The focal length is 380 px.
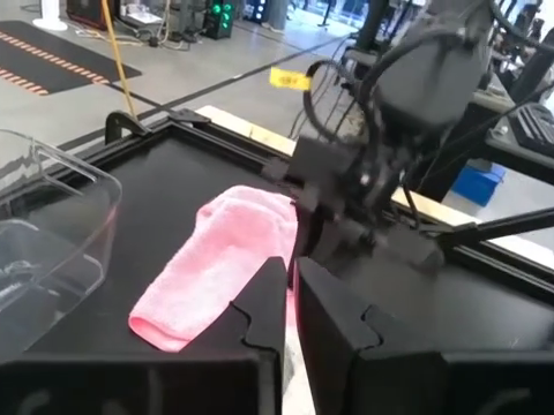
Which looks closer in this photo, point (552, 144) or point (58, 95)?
point (552, 144)

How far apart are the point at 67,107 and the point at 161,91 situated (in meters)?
0.845

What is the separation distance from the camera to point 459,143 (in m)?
1.052

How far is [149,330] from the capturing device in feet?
1.124

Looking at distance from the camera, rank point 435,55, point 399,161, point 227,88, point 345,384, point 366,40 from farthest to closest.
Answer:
point 227,88, point 366,40, point 399,161, point 435,55, point 345,384

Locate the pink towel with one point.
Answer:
(212, 265)

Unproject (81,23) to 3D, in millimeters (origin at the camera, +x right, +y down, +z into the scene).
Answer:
(-2081, -1959, 3842)

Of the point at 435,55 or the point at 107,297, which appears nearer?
the point at 435,55

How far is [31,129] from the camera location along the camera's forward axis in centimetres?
204.8

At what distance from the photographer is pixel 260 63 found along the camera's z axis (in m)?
4.440

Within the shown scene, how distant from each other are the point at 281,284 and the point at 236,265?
358 mm

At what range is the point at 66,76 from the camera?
273.0cm

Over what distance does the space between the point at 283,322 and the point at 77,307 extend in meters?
0.343

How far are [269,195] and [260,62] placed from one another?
4.245 m

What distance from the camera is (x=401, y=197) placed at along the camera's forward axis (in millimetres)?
680

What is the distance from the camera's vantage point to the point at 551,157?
1.064 meters

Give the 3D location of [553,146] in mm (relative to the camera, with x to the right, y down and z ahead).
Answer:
(755, -166, 1059)

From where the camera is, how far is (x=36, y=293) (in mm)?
294
